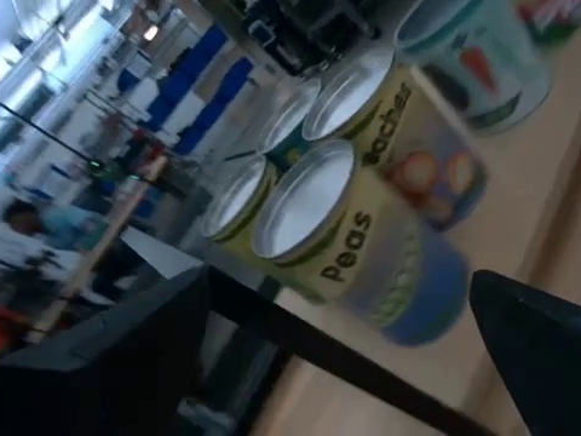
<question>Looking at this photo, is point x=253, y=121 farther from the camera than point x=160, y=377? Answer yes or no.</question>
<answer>yes</answer>
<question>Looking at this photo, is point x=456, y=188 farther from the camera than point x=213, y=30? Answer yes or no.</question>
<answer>no</answer>
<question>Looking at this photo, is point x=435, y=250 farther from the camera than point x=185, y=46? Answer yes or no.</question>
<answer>no</answer>
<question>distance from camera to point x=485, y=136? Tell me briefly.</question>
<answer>It's 25.9 cm away.</answer>
